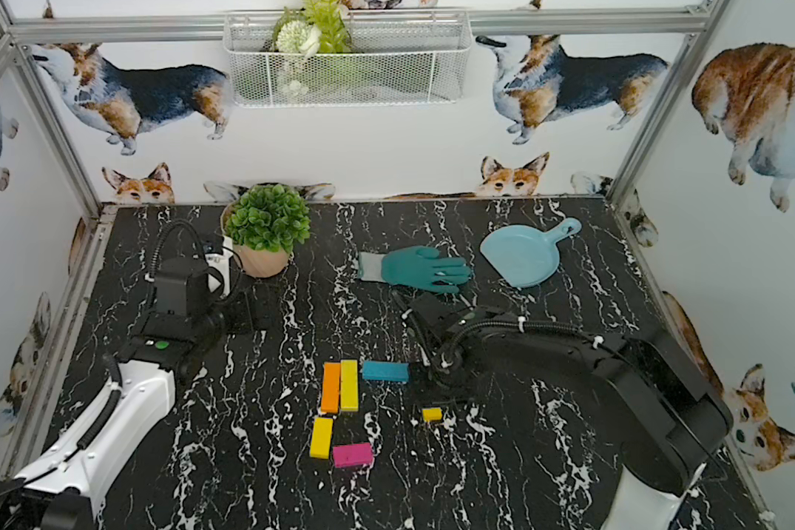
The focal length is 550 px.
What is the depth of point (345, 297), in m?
1.077
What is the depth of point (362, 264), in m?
1.125
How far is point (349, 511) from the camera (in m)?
0.827
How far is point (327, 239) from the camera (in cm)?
117.7
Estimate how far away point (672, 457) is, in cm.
48.2
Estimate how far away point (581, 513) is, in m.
0.826
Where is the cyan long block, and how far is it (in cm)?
(396, 371), 94.6 cm
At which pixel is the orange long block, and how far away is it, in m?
(330, 376), 0.960 m
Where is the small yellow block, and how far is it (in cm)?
(322, 429), 90.0 cm
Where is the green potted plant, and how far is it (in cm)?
(263, 231), 97.2 cm
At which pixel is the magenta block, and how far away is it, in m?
(351, 454), 0.877 m
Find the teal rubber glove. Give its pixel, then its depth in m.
(429, 269), 1.102 m
